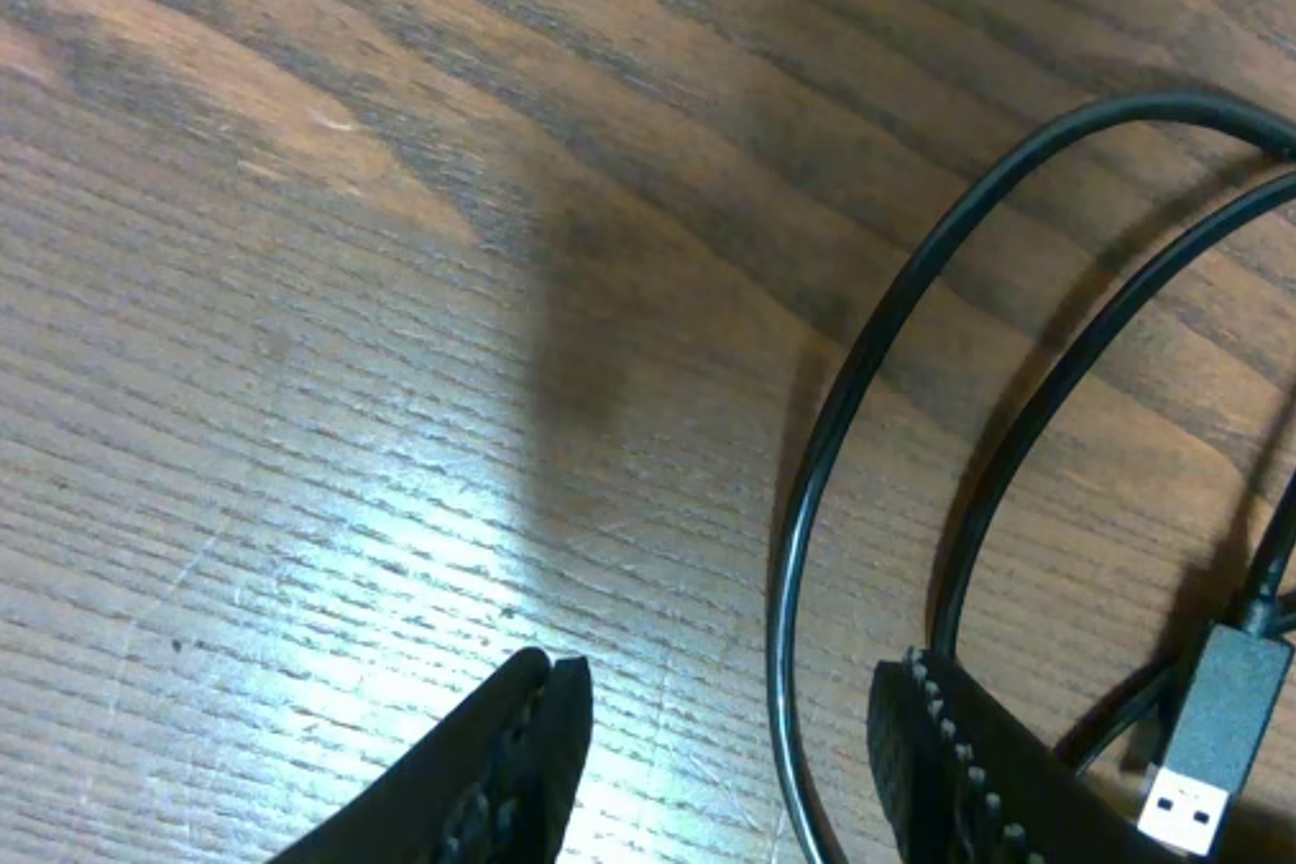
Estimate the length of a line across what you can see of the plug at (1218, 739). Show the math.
Physical span ≈ 1.4 cm
Edge pixels: (1176, 724), (1253, 753)
Span in pixels = √((1253 − 1176)² + (753 − 724)²) = 82 px
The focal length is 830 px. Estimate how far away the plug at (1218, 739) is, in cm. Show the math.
Distance = focal length × physical span ÷ span in pixels = 830 × 1.4 ÷ 82 = 14.2 cm
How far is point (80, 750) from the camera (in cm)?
12.8
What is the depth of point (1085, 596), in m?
0.144
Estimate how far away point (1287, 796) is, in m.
0.155
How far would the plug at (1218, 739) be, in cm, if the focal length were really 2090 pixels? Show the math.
Distance = focal length × physical span ÷ span in pixels = 2090 × 1.4 ÷ 82 = 35.7 cm
